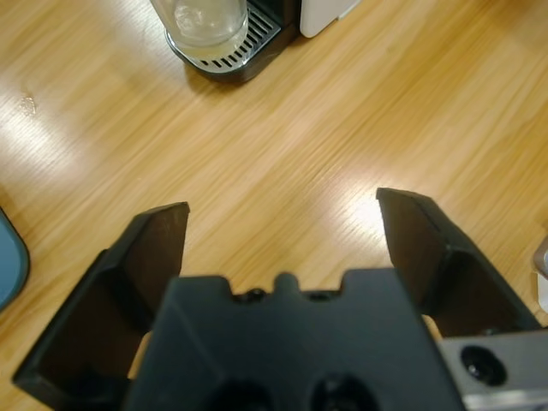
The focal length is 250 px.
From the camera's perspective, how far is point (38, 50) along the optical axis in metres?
0.235

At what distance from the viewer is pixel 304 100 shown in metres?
0.230

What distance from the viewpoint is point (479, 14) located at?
0.246 meters

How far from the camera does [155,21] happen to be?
0.790ft

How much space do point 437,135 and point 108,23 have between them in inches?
12.91

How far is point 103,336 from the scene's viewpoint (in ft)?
0.227

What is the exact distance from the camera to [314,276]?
0.207 meters

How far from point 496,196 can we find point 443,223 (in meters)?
0.192

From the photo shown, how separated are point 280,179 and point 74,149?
18.2 cm

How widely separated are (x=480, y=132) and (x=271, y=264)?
0.221 m

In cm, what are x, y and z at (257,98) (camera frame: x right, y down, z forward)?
(-2.0, -11.1, 23.0)

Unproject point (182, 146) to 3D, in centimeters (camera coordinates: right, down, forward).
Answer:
(-8.5, -6.6, 22.2)

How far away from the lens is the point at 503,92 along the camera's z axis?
233mm

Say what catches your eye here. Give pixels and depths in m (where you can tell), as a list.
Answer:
- glass (206,20)
- coffee (206,40): 0.189 m

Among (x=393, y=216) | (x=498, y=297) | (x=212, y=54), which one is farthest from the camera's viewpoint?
(x=212, y=54)

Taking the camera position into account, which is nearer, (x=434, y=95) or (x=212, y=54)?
(x=212, y=54)

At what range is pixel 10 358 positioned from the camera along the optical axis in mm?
195

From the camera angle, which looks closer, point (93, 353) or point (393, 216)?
point (93, 353)
